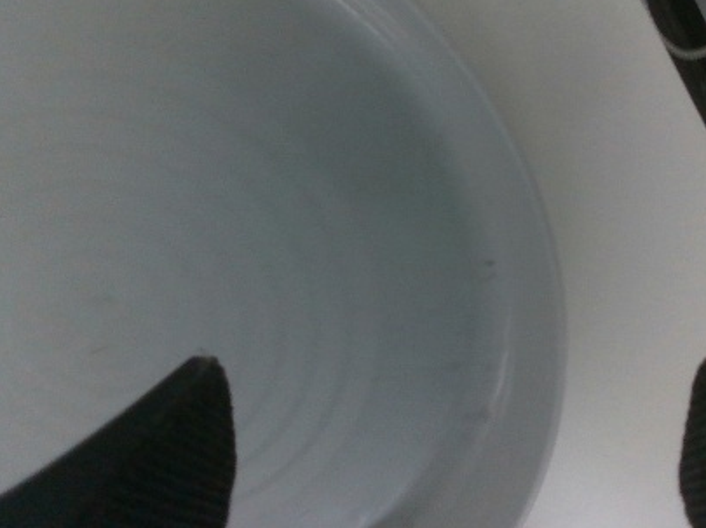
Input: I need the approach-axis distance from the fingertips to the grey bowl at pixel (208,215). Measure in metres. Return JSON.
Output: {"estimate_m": 0.055}
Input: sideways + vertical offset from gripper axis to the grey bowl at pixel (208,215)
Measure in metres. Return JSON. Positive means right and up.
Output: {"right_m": -0.049, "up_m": 0.015}
